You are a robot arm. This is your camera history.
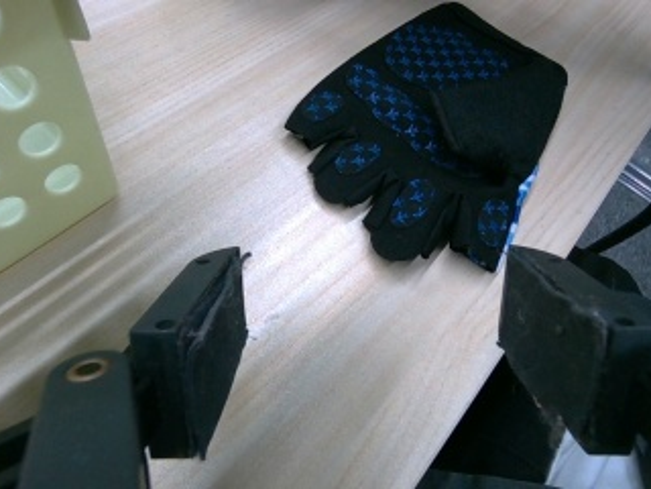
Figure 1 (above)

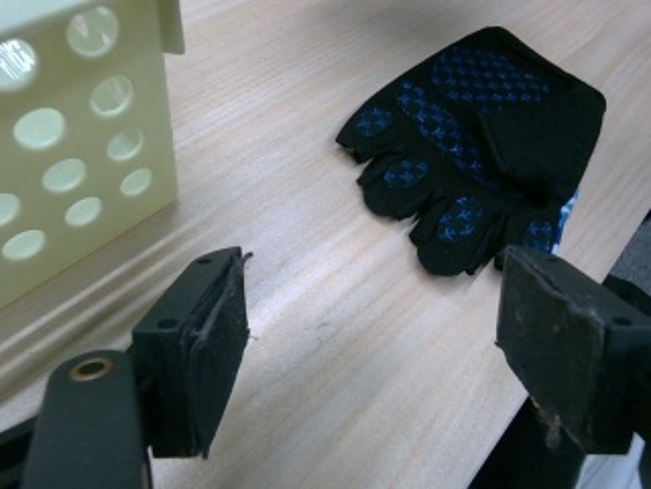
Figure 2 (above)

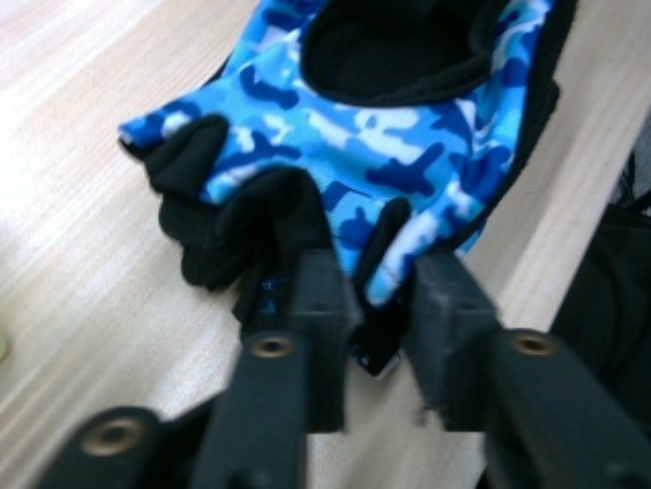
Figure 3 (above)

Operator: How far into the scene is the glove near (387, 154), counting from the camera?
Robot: 8.5 centimetres
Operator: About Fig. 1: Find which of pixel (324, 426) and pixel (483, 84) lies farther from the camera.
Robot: pixel (483, 84)
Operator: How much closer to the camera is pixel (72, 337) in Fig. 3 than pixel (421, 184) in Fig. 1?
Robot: 2.4 centimetres
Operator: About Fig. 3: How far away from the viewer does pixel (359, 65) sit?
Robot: 9.9 centimetres
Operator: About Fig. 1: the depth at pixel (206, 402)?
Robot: 7.5 centimetres
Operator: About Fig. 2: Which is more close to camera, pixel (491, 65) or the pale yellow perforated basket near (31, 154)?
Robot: the pale yellow perforated basket near (31, 154)
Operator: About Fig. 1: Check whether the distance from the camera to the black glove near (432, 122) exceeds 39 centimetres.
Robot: no
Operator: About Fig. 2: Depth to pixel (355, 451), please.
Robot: 11.7 centimetres
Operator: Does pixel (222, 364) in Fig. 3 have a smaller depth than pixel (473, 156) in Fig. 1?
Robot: yes
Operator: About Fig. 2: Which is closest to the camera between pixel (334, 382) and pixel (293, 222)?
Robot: pixel (334, 382)
